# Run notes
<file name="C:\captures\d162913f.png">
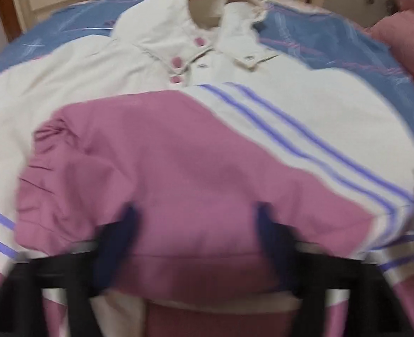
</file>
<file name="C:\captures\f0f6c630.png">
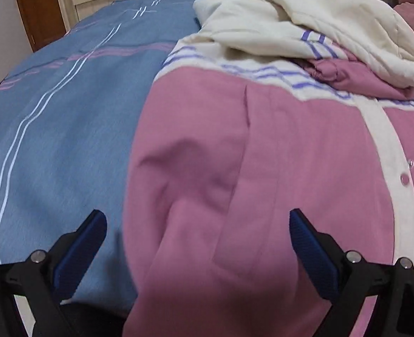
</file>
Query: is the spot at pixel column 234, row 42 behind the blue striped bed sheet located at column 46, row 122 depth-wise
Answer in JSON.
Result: {"answer": true}
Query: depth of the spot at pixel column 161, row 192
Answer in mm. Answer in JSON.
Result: {"answer_mm": 122}
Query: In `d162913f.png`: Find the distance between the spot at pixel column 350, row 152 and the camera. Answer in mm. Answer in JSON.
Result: {"answer_mm": 179}
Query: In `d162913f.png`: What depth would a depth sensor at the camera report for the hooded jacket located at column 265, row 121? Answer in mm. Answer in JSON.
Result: {"answer_mm": 185}
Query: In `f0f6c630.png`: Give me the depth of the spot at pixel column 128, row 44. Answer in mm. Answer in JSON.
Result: {"answer_mm": 278}
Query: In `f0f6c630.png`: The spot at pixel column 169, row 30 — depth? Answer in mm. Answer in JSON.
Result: {"answer_mm": 313}
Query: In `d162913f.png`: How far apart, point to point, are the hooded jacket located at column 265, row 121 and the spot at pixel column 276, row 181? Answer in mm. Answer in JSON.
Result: {"answer_mm": 66}
